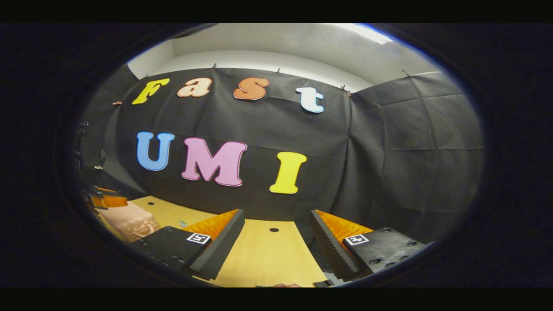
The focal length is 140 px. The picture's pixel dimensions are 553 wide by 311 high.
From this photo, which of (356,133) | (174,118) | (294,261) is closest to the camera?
(294,261)

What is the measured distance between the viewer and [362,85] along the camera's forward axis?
1637 mm

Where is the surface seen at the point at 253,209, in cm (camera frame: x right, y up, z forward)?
(-14.9, -35.7, 79.9)

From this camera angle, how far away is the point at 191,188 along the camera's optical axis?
2.336 feet

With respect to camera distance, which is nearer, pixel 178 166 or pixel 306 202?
pixel 178 166

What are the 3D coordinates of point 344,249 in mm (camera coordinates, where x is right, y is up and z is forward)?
(42, -65, 61)

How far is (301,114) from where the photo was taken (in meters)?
0.806

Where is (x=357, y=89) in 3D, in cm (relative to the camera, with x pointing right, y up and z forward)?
(126.1, 123.9, 159.6)

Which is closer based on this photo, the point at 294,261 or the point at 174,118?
the point at 294,261

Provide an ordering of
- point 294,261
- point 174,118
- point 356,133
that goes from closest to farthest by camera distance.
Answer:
point 294,261 < point 174,118 < point 356,133

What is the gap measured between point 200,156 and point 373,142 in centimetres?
103.6

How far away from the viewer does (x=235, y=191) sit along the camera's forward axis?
762mm

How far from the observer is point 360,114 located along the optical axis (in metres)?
0.815

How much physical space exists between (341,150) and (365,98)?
521mm

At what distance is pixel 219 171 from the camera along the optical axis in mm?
727

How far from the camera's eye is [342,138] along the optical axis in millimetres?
857

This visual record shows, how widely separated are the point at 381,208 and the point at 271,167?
2.286ft

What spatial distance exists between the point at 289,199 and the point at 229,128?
1.988 ft

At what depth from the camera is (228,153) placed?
72.6 cm

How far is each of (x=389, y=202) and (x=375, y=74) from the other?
7.672 ft

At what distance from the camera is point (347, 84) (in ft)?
5.090

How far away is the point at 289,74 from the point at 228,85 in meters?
0.450
